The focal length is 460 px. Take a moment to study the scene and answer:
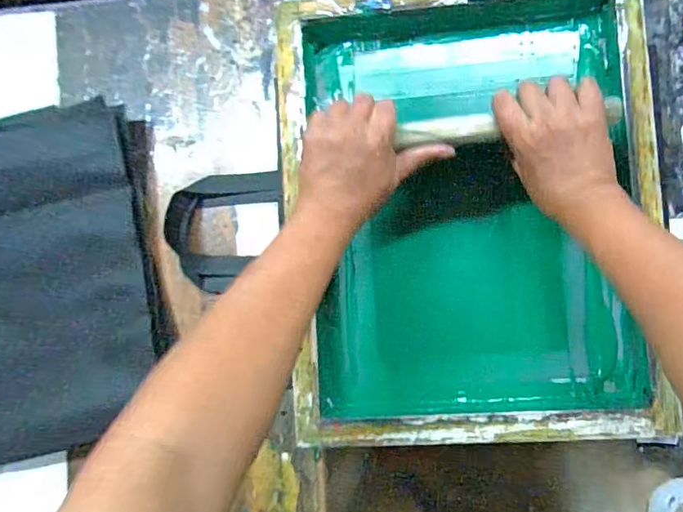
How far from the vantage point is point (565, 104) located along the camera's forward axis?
14.77 inches

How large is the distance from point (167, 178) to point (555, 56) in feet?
1.63

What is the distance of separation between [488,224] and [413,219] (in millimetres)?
88

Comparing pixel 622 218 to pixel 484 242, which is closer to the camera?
pixel 622 218

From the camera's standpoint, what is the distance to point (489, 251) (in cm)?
51.5

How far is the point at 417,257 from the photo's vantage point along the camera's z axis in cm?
53.0

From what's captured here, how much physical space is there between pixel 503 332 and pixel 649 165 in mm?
239

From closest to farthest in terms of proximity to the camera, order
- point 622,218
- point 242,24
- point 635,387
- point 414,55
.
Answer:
point 622,218
point 635,387
point 414,55
point 242,24

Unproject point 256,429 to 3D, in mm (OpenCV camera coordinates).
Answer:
(-56, 120, 329)

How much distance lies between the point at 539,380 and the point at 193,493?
1.209 ft

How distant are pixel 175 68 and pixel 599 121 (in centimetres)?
51.1

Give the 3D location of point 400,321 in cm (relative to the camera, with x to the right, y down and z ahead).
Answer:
(7.2, 7.6, 53.0)

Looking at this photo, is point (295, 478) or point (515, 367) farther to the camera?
point (295, 478)

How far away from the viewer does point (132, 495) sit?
26.4 centimetres

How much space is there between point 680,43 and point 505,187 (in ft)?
0.85

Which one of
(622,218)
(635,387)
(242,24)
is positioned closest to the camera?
(622,218)

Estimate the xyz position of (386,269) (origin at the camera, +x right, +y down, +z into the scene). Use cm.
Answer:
(5.6, 1.5, 53.3)

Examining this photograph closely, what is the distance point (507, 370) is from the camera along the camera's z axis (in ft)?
1.64

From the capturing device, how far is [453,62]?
532 millimetres

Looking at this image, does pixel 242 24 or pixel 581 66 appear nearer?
pixel 581 66

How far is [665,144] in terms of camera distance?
1.547 ft

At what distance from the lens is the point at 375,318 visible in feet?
1.75

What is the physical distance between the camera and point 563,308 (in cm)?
48.4
